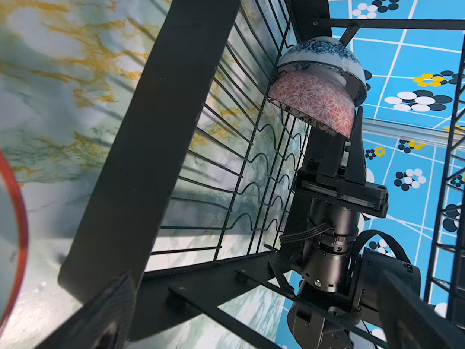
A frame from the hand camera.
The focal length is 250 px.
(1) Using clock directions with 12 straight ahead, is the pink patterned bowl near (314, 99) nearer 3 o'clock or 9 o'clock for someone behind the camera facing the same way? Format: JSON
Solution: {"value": "3 o'clock"}
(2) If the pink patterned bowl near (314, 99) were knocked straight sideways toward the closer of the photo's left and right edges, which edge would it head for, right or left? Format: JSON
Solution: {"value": "right"}
